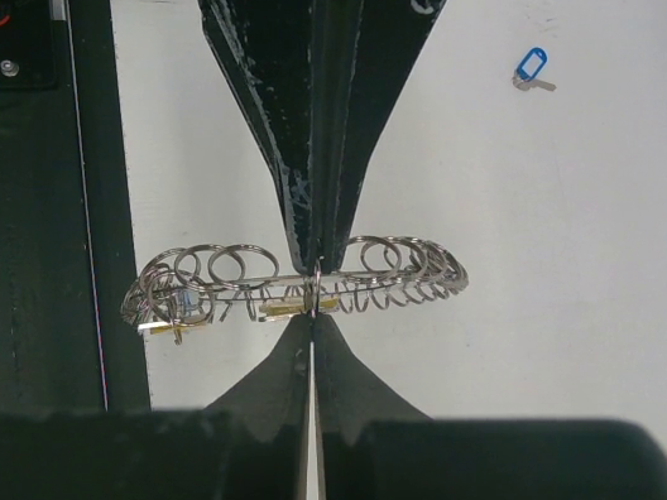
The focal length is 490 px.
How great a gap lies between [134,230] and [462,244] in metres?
0.315

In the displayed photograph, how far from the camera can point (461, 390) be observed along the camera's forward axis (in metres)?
0.478

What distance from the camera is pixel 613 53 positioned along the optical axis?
23.54 inches

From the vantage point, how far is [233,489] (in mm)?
36

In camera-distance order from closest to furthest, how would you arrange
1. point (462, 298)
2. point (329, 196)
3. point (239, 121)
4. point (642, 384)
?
point (329, 196) < point (239, 121) < point (462, 298) < point (642, 384)

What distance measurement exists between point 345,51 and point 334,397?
0.219 ft

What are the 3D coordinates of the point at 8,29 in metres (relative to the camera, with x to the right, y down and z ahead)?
(-0.278, -0.188, 0.414)

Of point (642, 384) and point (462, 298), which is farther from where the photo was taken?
point (642, 384)

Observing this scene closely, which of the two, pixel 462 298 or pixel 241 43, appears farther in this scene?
pixel 462 298

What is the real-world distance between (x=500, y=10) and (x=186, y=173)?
0.397 m

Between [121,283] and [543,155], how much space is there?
17.76 inches

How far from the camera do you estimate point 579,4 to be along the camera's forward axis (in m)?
0.597

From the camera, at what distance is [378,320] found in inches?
18.42

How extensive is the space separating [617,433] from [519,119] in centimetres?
56.9

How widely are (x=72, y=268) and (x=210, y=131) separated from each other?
170mm

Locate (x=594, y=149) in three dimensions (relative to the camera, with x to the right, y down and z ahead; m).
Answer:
(0.294, -0.113, 0.567)

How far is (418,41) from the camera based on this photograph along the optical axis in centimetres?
10.0

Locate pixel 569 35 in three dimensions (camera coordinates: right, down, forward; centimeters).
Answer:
(27.2, -24.7, 58.5)

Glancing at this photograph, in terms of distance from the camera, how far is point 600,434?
0.033 metres

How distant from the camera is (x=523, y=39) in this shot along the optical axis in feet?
1.860

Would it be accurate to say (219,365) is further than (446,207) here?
No

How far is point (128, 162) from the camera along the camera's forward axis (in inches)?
16.98

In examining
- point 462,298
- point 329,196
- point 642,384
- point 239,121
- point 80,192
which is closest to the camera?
point 329,196
